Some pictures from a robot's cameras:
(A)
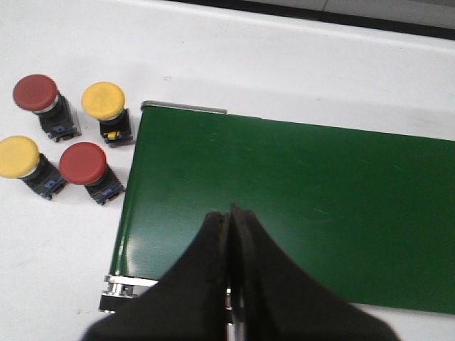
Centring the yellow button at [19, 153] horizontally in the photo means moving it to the right.
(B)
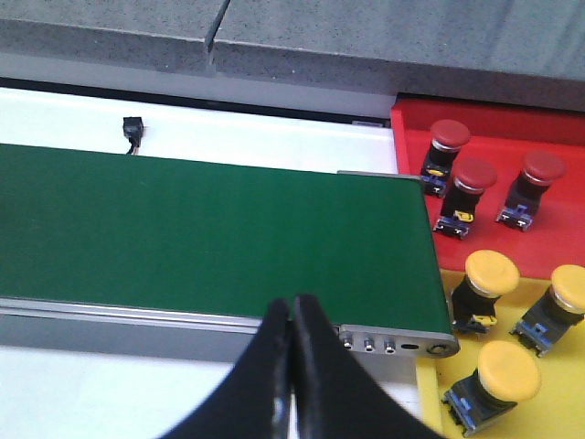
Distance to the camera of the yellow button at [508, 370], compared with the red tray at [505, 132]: closer.
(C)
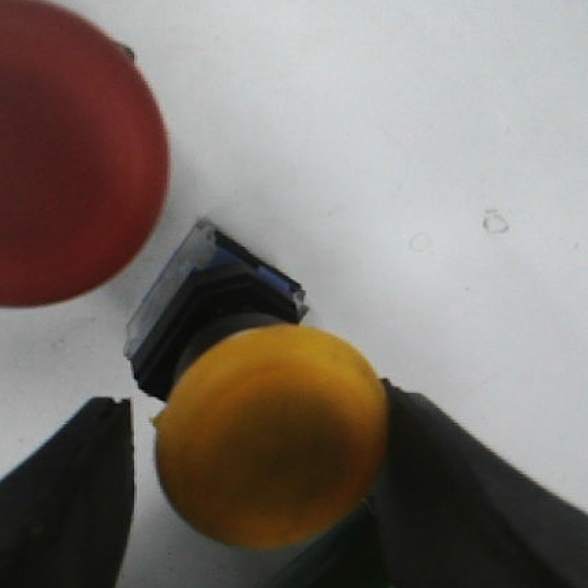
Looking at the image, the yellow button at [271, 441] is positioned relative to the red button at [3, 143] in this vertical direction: down.
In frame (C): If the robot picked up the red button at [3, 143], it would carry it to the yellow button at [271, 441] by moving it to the right in the frame.
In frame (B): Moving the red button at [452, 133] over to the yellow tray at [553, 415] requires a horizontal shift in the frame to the right.
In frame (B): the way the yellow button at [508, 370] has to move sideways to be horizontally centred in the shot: left.
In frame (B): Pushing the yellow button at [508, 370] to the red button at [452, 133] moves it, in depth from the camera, farther
